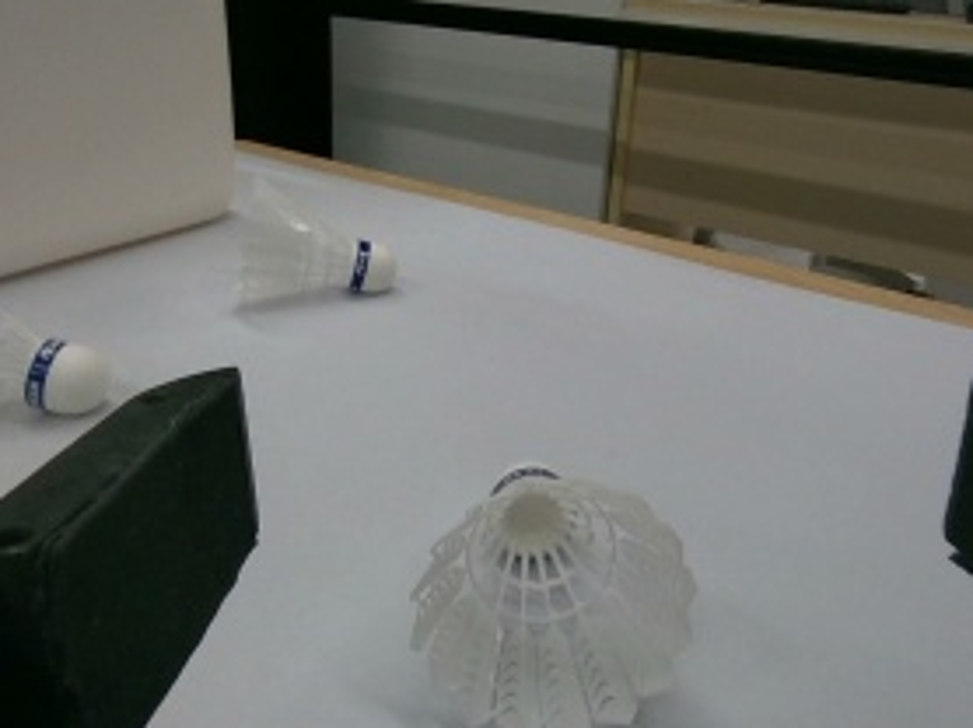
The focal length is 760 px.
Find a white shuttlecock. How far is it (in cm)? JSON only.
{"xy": [554, 589], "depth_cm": 21.1}
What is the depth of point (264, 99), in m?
1.413
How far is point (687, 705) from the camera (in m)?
0.182
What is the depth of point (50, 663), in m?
0.059
